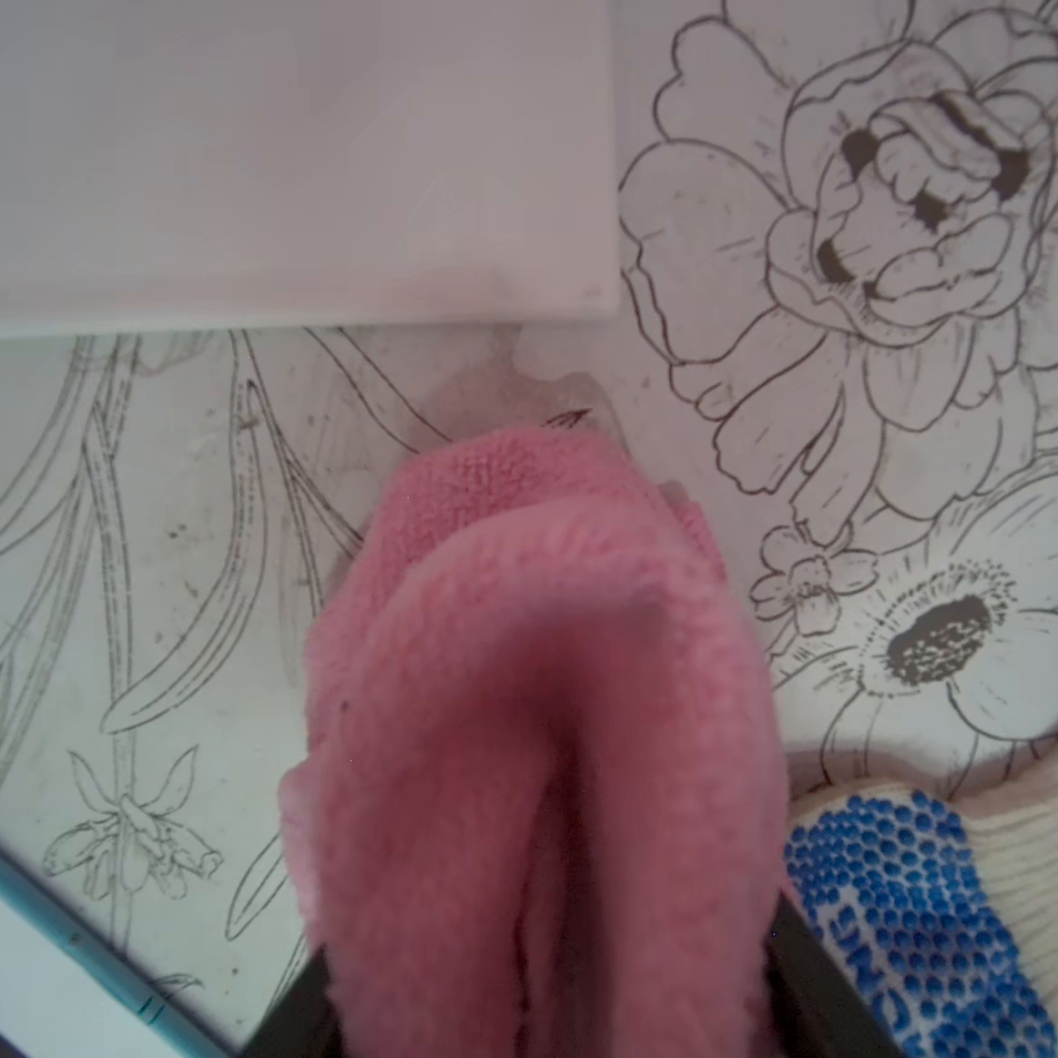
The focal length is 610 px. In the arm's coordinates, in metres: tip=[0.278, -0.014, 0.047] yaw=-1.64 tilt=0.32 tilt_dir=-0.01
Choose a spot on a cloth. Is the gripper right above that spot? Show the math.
Cloth: pixel (1033, 912)
Where the gripper would land: (574, 756)
Gap right in the image ≈ 0.099 m
Gap up in the image ≈ -0.029 m
Image right, in the arm's axes = (cos(yaw), sin(yaw)) = (cos(-1.64), sin(-1.64)) = (-0.069, -0.998)
Image up, in the arm's axes = (-sin(yaw), cos(yaw)) = (0.998, -0.069)
Move = gap right × image right + gap up × image up = 0.099 × (-0.069, -0.998) + (-0.029) × (0.998, -0.069) = (-0.036, -0.097) m
Goal = tip + move = (0.278, -0.014) + (-0.036, -0.097) = (0.242, -0.111) m
Length of the move = √((-0.036)² + (-0.097)²) = 0.103 m
Lined up (within 0.02 m)? 0.103 ≥ 0.02, so no
